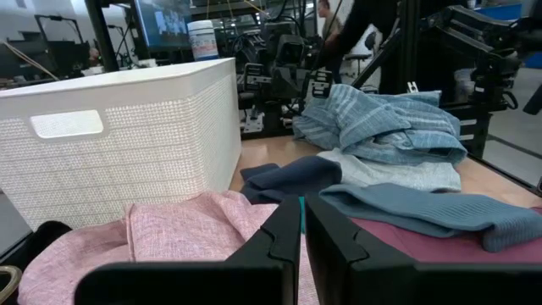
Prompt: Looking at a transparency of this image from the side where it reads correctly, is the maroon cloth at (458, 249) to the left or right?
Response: Right

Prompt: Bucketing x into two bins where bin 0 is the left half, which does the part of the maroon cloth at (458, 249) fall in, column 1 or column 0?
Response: Column 1

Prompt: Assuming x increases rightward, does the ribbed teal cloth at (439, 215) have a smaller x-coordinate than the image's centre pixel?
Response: No

